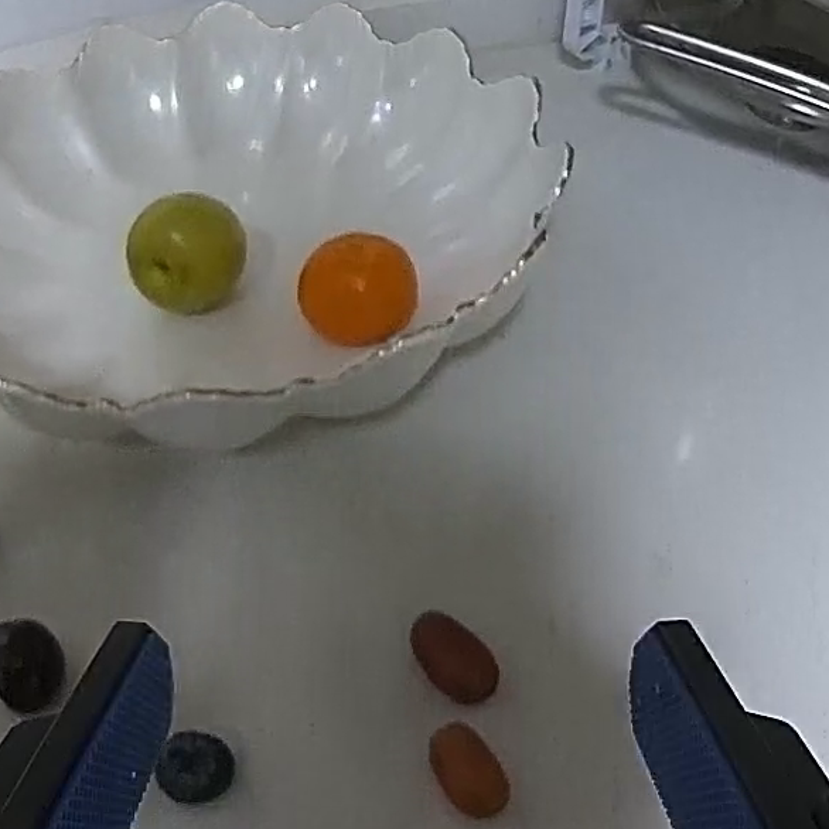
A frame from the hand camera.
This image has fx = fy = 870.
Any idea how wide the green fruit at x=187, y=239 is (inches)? around 2 in
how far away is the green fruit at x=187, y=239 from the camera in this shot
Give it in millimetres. around 323 mm
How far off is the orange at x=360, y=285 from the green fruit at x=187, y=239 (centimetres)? around 7 cm
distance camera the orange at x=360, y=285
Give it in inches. around 13 in
